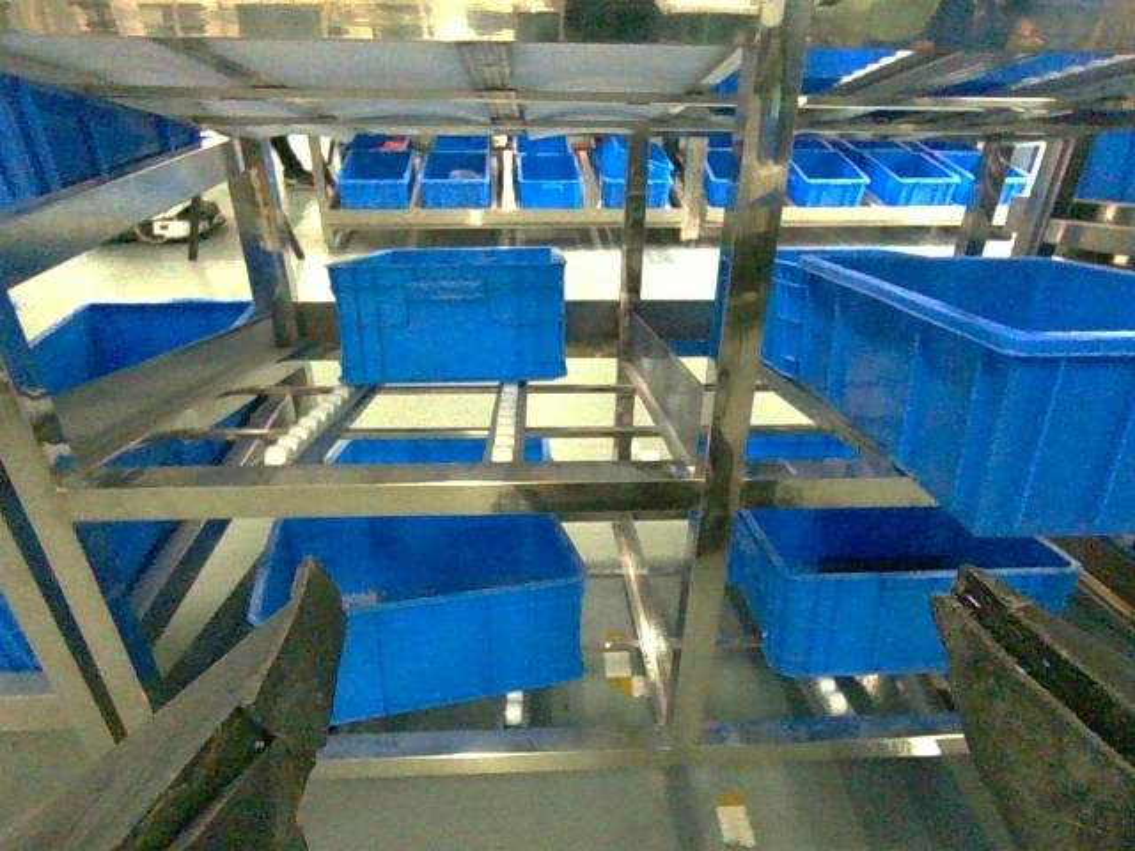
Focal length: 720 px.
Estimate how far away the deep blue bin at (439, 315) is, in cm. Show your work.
Actual size ≈ 29.8 cm
Endpoints: (338, 318), (562, 312)
Apparent size = √((562 − 338)² + (318 − 312)²) = 224 px
Distance = focal length × actual size / apparent size = 720 × 29.8 / 224 = 95.8 cm
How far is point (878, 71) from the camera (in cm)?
77.0
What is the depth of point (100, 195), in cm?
81.1
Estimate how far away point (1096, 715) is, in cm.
7.5
